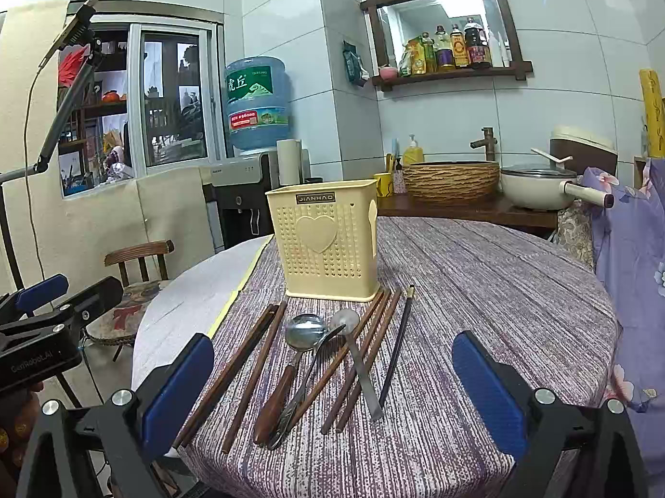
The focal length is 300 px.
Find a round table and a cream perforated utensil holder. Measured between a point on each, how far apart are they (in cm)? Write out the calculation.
Round table: at (499, 286), depth ≈ 37.0 cm
Cream perforated utensil holder: at (327, 241), depth ≈ 37.6 cm
Difference in the image plane ≈ 25.2 cm
Depth difference = 37.6 − 37.0 = 0.6 cm
Distance = √(difference in the image plane² + depth difference²) = √(25.2² + 0.6²) = 25.2 cm
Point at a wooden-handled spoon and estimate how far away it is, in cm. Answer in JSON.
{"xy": [294, 355], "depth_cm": 28.8}
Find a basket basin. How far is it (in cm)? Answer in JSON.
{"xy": [451, 177], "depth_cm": 88.3}
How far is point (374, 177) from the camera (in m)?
1.310
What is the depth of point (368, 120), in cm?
127.3
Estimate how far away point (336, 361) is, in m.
0.269
